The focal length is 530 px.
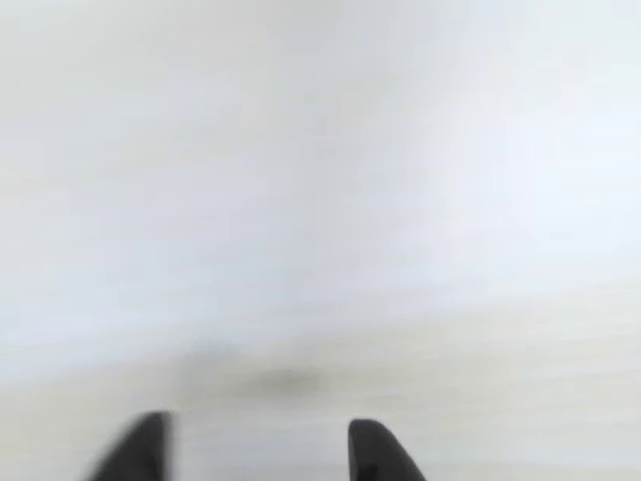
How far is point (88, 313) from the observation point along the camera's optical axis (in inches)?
5.37

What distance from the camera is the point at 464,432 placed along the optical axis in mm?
131

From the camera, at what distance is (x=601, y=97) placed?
13.7cm

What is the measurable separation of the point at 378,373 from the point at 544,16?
94 millimetres

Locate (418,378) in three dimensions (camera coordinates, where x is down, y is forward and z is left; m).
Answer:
(0.034, 0.133, -0.024)

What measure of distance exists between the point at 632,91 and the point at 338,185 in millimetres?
70

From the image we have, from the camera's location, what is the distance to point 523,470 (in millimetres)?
130

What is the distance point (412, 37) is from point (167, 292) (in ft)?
0.292

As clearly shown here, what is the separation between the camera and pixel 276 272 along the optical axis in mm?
135

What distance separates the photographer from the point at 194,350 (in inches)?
5.29

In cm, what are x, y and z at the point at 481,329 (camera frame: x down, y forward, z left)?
(2.1, 13.4, -3.8)

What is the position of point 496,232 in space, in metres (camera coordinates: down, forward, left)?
(-0.002, 0.136, -0.042)

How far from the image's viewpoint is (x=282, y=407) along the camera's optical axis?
0.435 ft

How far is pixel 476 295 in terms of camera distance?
0.134 metres

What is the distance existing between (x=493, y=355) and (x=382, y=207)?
4.4 cm

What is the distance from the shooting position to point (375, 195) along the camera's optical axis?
5.40 inches

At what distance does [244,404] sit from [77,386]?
0.046 meters

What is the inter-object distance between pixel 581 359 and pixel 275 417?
2.87 inches
